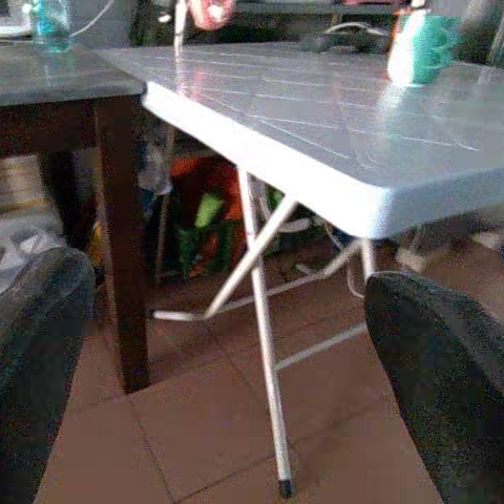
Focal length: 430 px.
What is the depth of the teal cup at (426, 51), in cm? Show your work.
True size ~ 9.2 cm
Edges: (392, 42), (452, 59)
Size in pixels = sqrt((452 - 392)**2 + (59 - 42)**2) = 62 px
Distance from the camera = focal length * true size / size in pixels = 430 * 9.2 / 62 = 63.8 cm
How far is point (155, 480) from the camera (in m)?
0.868
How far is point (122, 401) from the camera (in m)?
1.017
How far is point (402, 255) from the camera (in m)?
1.514
